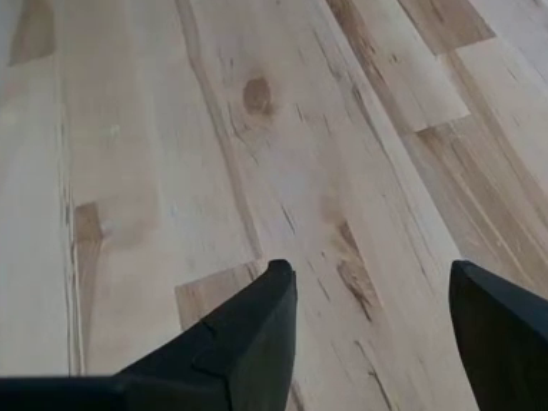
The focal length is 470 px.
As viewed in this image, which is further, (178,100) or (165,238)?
(178,100)

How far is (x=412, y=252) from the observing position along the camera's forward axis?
0.700 ft

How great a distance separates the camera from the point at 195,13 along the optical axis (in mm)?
326

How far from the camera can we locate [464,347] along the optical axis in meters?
0.092

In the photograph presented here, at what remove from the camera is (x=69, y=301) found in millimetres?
234

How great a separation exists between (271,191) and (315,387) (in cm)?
9.9

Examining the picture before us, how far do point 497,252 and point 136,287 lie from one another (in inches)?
6.74

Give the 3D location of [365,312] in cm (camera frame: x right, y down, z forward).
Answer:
(4.1, 4.8, 20.4)

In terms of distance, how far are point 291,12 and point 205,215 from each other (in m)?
0.158

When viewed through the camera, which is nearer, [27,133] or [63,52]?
[27,133]

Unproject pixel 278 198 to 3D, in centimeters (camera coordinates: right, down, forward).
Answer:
(0.3, -0.4, 24.1)

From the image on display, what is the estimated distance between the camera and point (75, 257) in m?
0.246

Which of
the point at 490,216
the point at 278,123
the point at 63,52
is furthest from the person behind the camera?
the point at 63,52

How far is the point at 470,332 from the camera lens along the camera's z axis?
0.088 m

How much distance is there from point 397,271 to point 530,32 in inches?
7.16

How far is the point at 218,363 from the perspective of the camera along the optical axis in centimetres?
6.2

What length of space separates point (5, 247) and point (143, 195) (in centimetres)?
7.3

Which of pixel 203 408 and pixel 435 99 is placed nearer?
pixel 203 408

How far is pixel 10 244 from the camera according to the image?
0.256 metres

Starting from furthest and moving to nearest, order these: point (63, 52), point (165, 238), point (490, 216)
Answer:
point (63, 52) → point (165, 238) → point (490, 216)

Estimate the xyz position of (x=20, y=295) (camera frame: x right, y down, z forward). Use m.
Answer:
(-0.120, 0.043, 0.240)

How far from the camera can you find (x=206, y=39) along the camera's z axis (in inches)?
12.25

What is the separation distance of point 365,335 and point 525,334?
0.448ft
